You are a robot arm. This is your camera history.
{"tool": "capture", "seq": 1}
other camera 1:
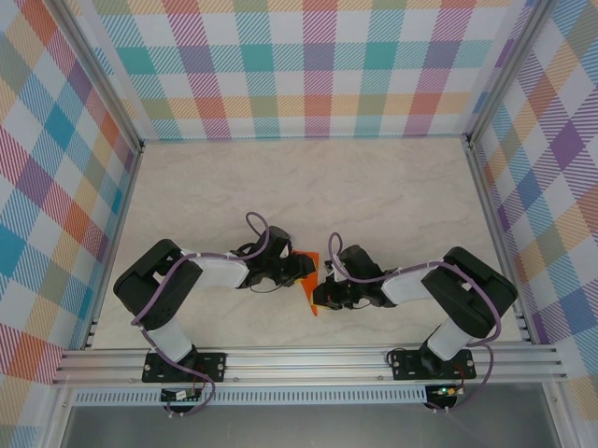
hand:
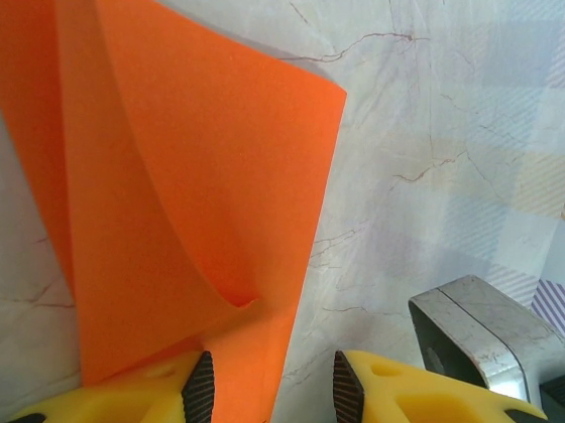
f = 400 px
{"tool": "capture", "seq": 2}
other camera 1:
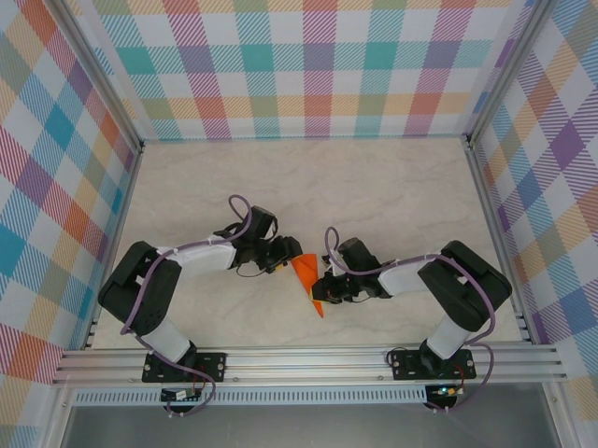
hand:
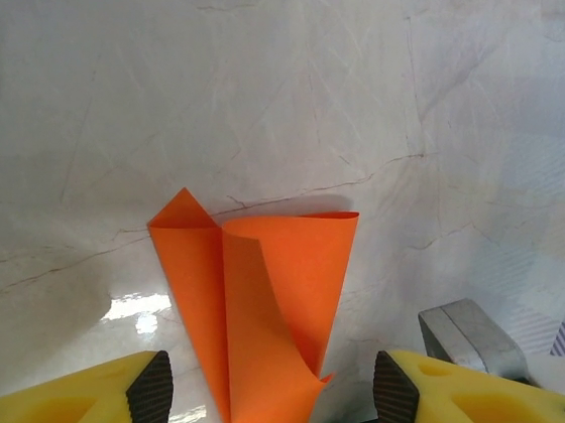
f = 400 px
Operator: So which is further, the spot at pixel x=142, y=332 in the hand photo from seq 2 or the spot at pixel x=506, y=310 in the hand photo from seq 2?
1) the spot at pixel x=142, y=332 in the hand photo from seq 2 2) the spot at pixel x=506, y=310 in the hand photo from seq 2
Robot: 2
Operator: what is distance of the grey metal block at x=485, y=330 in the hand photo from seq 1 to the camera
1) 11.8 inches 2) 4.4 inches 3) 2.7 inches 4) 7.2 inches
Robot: 2
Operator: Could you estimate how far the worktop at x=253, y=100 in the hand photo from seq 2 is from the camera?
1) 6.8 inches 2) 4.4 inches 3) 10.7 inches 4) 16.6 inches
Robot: 2
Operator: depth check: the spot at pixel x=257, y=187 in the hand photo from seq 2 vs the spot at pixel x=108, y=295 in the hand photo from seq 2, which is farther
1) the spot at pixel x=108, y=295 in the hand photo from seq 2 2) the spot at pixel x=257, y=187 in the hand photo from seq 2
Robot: 2
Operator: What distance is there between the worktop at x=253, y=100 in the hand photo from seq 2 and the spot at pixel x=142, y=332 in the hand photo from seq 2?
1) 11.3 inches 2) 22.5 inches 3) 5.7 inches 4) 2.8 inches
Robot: 4
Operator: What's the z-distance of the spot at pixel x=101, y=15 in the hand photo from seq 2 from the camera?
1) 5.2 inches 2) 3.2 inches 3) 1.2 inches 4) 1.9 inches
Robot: 2
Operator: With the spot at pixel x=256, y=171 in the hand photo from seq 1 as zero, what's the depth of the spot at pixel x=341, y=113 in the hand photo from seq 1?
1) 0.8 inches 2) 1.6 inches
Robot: 1
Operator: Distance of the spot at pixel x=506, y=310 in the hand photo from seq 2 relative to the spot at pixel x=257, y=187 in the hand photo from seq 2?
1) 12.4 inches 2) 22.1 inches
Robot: 1
